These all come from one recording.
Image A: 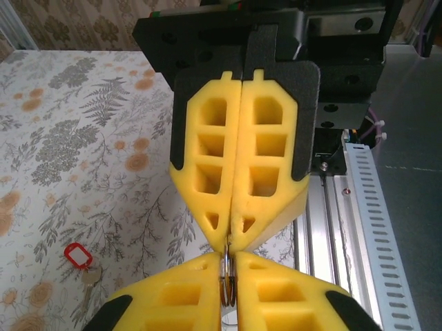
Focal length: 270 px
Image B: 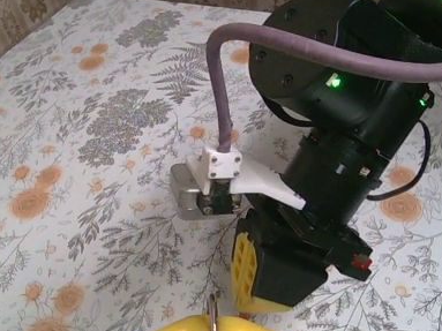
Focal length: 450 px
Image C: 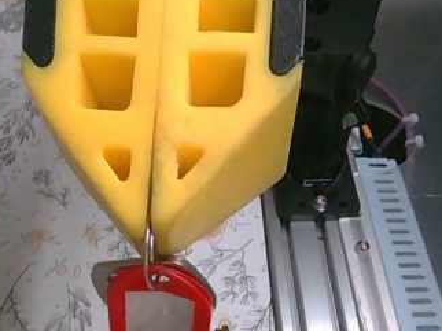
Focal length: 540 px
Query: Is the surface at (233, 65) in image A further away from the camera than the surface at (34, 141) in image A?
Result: No.
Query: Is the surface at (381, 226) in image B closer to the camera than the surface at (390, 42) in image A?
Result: Yes.
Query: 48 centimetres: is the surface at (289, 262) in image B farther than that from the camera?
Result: No.
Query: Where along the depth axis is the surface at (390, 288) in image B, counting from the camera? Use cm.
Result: 39.5
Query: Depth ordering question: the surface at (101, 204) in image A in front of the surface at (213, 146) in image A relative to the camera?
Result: No.
